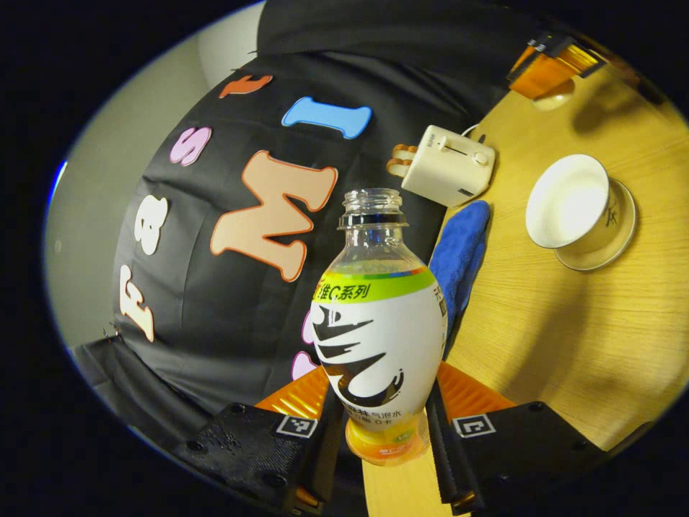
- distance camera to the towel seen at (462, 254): 353 millimeters
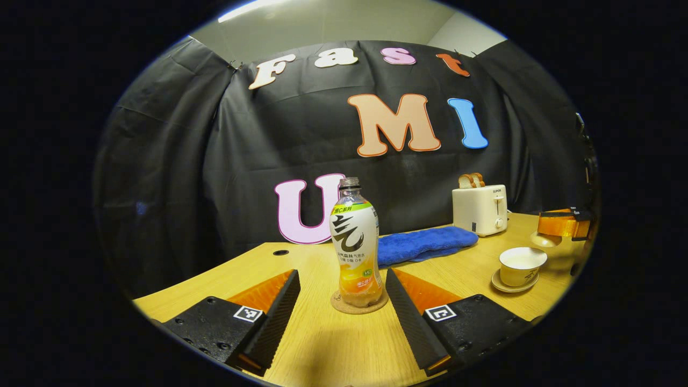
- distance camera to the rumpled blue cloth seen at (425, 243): 382 millimeters
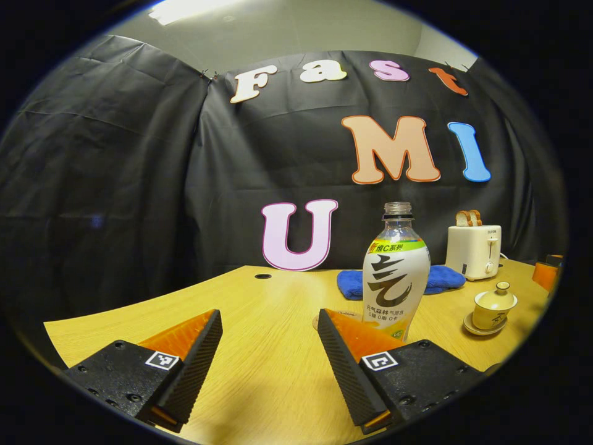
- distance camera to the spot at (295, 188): 799 millimeters
